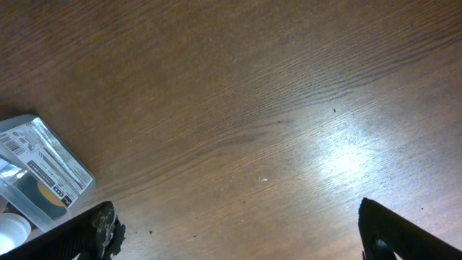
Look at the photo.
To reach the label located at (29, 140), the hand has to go left.
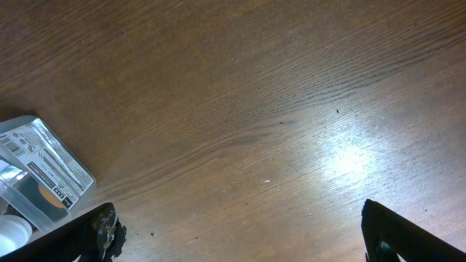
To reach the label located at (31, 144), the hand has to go left.
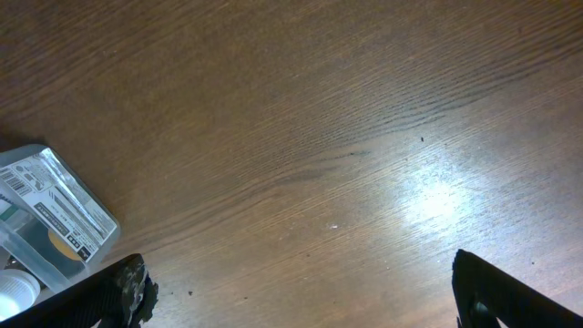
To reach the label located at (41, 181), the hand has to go left.
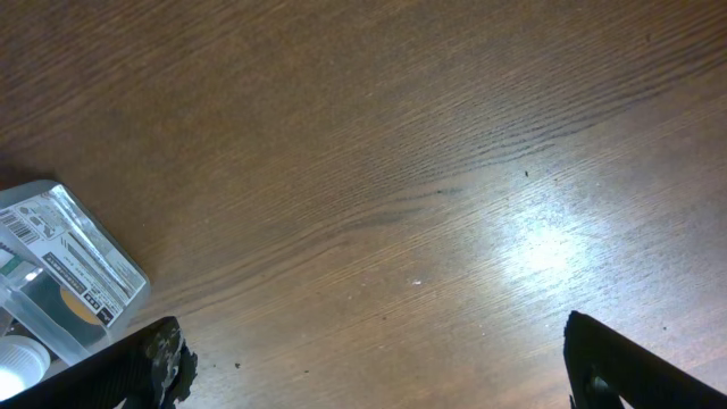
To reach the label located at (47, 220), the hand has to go left.
